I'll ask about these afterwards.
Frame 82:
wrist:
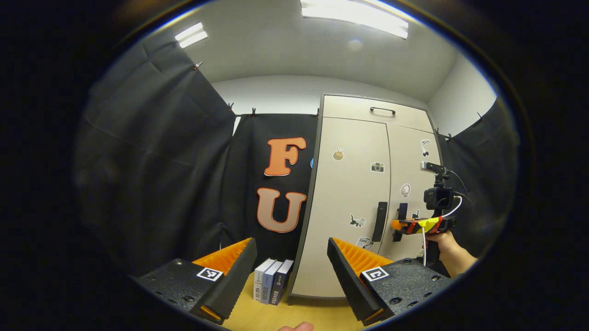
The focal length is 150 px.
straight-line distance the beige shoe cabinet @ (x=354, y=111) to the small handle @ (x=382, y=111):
5.7 inches
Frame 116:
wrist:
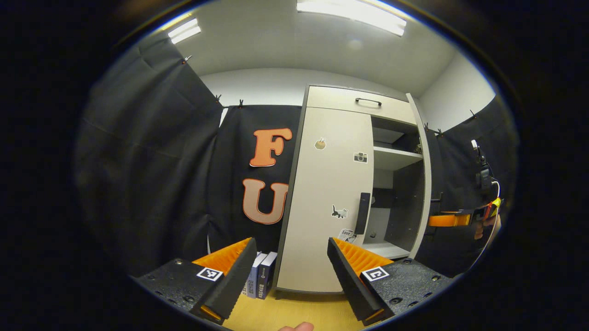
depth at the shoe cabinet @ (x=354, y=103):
22.0 inches
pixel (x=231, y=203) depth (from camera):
38.7 inches
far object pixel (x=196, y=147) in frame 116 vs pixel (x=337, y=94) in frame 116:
pixel (x=196, y=147) in frame 116
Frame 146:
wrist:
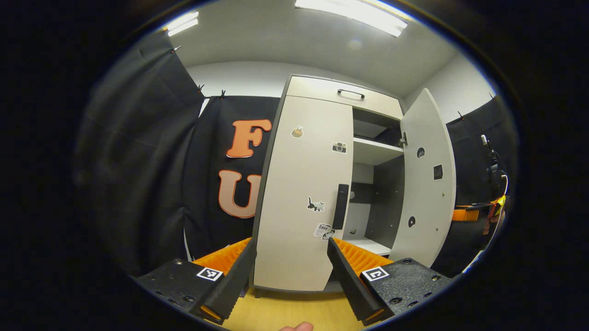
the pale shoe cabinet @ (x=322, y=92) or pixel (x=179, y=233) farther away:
pixel (x=179, y=233)
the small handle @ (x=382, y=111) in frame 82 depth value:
21.7 inches
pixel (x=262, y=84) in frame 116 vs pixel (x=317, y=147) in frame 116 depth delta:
55.5 inches
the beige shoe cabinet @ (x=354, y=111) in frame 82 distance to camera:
22.9 inches
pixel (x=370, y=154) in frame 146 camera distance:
23.3 inches
